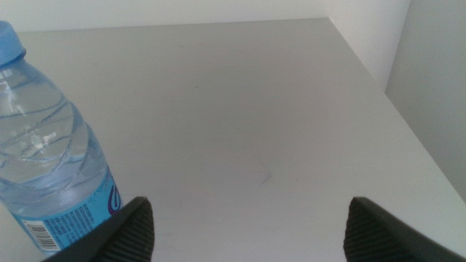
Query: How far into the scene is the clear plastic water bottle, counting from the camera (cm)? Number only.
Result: 18.4
